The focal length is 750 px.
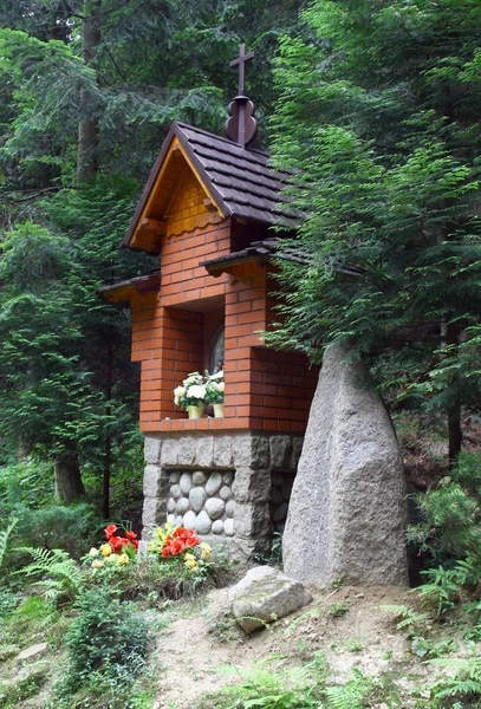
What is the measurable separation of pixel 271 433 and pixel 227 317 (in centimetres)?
127

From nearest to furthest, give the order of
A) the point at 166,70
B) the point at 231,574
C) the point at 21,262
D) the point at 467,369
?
the point at 467,369 → the point at 231,574 → the point at 21,262 → the point at 166,70

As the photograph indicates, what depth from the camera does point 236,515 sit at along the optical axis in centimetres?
726

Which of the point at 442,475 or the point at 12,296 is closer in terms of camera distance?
the point at 442,475

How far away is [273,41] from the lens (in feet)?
39.2

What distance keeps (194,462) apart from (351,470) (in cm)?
253

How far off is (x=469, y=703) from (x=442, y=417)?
10.1ft

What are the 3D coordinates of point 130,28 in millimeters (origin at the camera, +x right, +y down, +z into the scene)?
(-1713, -5074, 11641)

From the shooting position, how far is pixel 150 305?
865 centimetres

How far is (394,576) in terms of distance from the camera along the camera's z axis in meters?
5.56

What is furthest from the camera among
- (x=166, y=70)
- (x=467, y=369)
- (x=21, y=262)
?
(x=166, y=70)

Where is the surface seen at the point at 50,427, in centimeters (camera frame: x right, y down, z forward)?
(-245, 94, 962)

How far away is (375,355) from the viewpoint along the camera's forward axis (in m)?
6.34

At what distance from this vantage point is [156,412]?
8391 millimetres

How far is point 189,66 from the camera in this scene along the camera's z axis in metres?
12.8

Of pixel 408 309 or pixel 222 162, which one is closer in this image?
pixel 408 309

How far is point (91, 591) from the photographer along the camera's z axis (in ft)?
19.4

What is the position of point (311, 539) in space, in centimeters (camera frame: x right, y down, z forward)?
(57, 149, 602)

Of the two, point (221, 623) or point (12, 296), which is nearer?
point (221, 623)

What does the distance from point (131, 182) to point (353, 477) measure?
7139 mm

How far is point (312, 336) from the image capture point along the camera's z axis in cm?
659

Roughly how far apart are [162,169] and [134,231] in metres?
0.81

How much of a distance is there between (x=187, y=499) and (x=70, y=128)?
7130 millimetres
